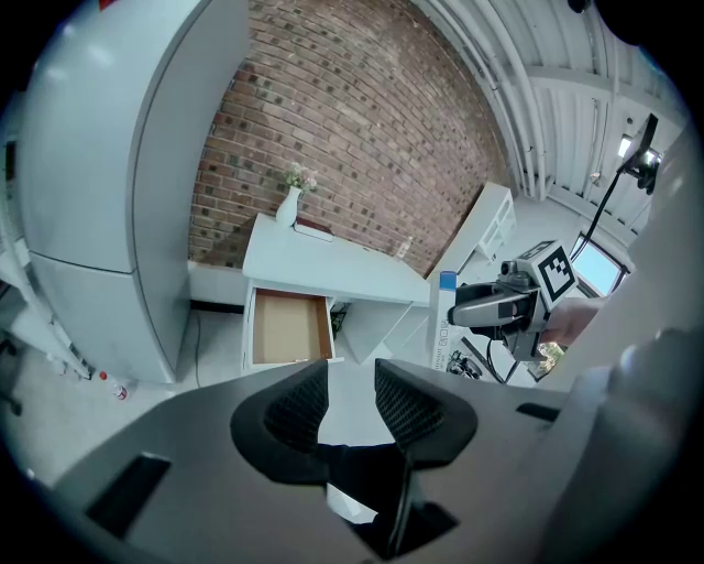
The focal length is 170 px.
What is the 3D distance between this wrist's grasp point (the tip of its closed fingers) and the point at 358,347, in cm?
137.0

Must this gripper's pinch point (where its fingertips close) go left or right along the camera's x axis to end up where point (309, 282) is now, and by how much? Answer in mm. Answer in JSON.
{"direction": "left", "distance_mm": 163}

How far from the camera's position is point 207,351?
2.626 ft

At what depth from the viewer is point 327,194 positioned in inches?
39.28

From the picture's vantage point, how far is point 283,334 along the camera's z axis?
0.642 m

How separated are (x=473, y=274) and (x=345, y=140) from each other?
2.385 meters

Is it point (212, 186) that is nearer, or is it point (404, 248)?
point (212, 186)

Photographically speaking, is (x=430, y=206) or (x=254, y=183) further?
(x=430, y=206)

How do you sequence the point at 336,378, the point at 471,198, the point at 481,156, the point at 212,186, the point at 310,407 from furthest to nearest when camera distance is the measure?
the point at 471,198 → the point at 481,156 → the point at 336,378 → the point at 212,186 → the point at 310,407

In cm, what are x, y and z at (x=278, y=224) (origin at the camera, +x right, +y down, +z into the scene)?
(-42.6, -31.2, 86.4)

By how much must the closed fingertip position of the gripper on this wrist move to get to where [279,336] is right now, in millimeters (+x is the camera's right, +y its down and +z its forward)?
(-314, 183, 519)

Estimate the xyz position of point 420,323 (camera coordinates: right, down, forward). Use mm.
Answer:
(542, 359, 1273)

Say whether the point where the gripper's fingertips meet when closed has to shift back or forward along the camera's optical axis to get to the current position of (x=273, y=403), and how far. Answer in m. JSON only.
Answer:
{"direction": "back", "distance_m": 0.053}

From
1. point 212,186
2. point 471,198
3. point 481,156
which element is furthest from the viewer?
point 471,198

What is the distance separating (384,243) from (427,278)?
0.992m

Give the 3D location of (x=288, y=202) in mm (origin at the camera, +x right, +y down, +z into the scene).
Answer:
(-358, -423, 825)

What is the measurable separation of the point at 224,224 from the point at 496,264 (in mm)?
3223

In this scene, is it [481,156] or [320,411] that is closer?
[320,411]

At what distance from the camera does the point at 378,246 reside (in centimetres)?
144.2

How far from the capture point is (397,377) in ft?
0.274

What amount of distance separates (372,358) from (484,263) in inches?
81.88

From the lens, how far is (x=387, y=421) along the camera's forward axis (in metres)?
0.087

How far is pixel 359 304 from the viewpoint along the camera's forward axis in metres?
1.431

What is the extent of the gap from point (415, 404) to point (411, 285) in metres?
1.119

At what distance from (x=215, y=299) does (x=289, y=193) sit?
0.919m

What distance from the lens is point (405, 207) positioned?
4.285 ft

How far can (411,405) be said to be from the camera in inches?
2.75
